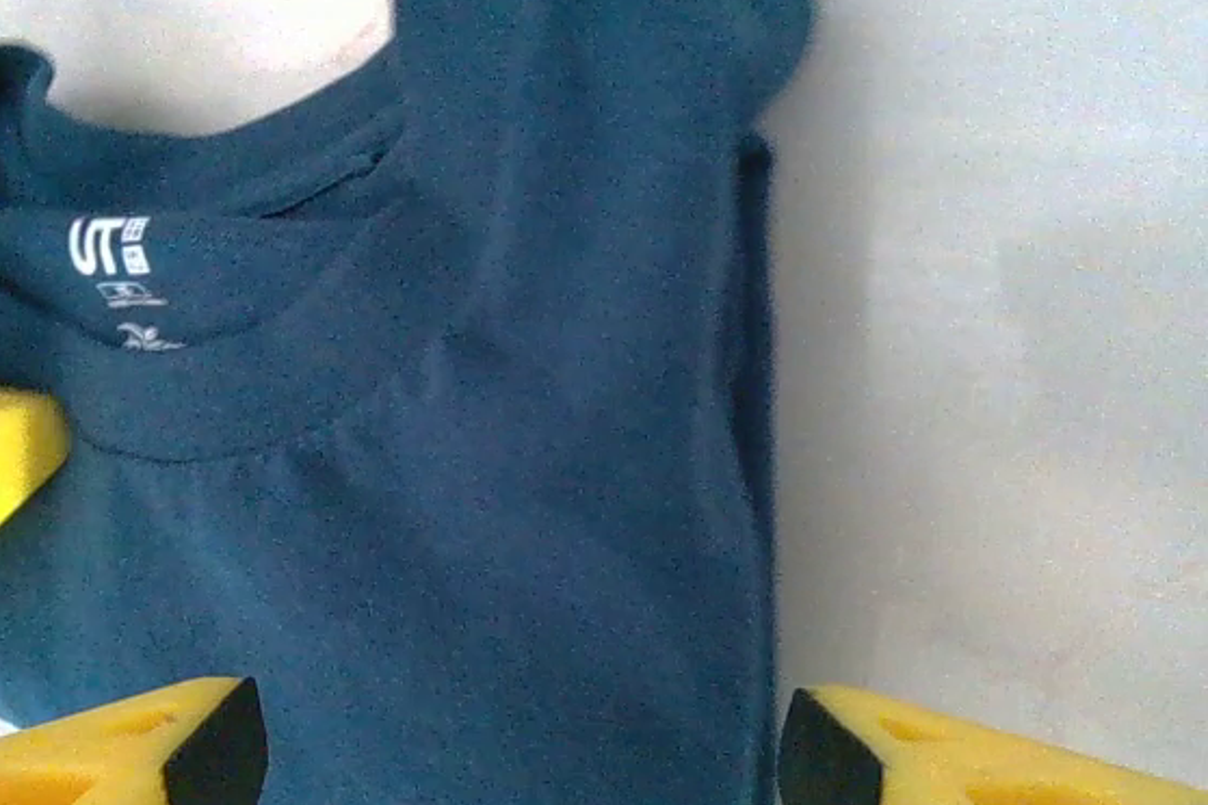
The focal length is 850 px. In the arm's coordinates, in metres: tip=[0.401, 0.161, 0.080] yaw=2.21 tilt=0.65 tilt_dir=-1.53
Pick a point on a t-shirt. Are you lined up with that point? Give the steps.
T-shirt: pixel (401, 353)
Spot straight below the gripper: (669, 612)
Error right in the image ≈ -0.049 m
Error up in the image ≈ 0.038 m
Image right, in the arm's axes = (cos(yaw), sin(yaw)) = (cos(2.21), sin(2.21)) = (-0.597, 0.803)
Image up, in the arm's axes = (-sin(yaw), cos(yaw)) = (-0.803, -0.597)
Move = error right × image right + error up × image up = -0.049 × (-0.597, 0.803) + 0.038 × (-0.803, -0.597) = (-0.001, -0.062) m
Goal = tip + move = (0.401, 0.161) + (-0.001, -0.062) = (0.400, 0.099) m
Distance to move = √((-0.001)² + (-0.062)²) = 0.062 m
Lined up (within 0.02 m)? 0.062 ≥ 0.02, so no
